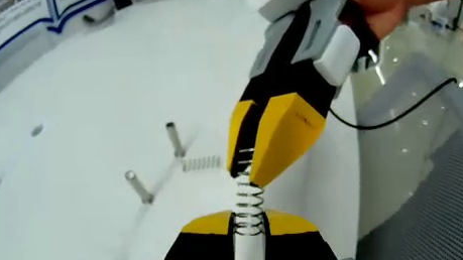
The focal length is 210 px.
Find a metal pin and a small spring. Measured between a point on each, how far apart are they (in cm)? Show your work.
Metal pin: pixel (145, 197), depth ≈ 21.3 cm
Small spring: pixel (213, 161), depth ≈ 27.1 cm
Offset in the image plane ≈ 8.0 cm
Depth offset = 27.1 - 21.3 = 5.8 cm
Distance = √(offset in the image plane² + depth offset²) = √(8.0² + 5.8²) = 9.9 cm
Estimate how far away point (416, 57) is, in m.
0.245
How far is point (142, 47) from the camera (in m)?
0.552
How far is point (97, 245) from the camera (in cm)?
17.1
